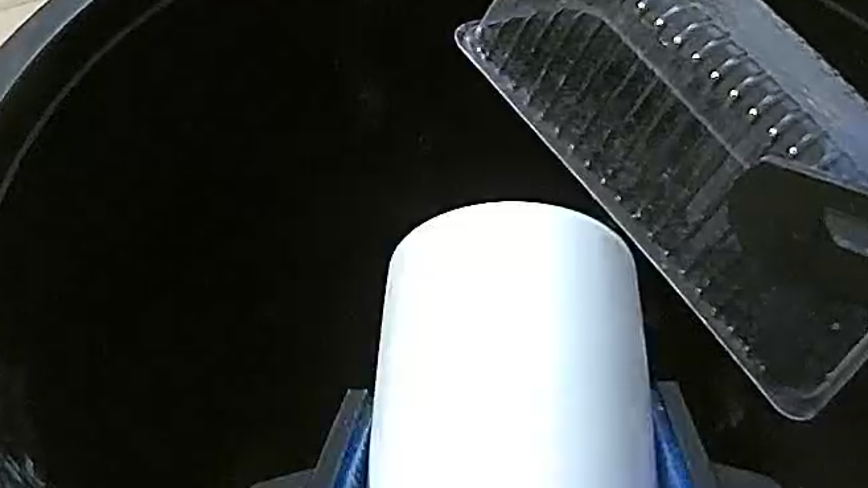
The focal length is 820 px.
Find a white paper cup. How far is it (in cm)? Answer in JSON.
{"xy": [513, 441], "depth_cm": 9.3}
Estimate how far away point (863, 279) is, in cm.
10.8
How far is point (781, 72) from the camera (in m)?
0.141
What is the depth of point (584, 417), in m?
0.098
